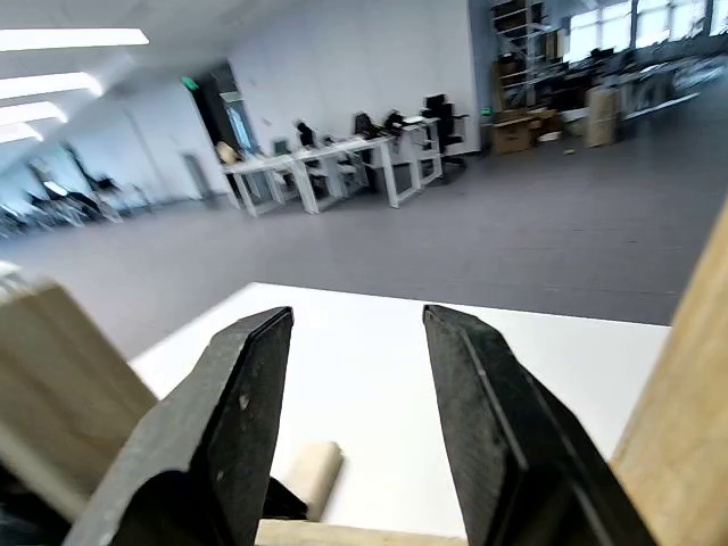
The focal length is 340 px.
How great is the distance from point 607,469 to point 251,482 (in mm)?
63

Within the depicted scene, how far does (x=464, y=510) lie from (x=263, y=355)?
5.4 cm

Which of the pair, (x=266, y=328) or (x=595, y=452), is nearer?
(x=595, y=452)

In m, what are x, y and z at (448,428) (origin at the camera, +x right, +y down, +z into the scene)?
(0.021, 0.032, 0.083)

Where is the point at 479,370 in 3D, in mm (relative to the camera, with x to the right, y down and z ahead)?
(22, 14, 65)

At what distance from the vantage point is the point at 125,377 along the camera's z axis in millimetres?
120

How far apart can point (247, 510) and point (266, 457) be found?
0.036 feet

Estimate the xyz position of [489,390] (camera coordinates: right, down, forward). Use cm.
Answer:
(2.3, 1.7, 6.1)

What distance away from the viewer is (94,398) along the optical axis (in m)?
0.110

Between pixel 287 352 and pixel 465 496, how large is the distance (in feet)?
0.175

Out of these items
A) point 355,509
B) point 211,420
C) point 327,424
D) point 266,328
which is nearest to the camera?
point 211,420

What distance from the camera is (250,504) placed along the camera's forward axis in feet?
0.221

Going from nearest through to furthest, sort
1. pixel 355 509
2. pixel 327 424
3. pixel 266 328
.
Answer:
pixel 266 328 < pixel 355 509 < pixel 327 424

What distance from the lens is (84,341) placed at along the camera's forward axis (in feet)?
0.364

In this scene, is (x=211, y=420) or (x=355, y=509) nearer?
(x=211, y=420)

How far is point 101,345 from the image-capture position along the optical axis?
4.53 inches

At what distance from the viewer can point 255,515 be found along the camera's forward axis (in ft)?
0.228

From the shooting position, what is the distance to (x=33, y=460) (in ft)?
0.310

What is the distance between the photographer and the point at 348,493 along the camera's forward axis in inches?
10.74

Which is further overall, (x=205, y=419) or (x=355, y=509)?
(x=355, y=509)

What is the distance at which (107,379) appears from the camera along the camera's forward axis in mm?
115

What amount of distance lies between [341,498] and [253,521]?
0.232 metres

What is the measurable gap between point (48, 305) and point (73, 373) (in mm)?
22
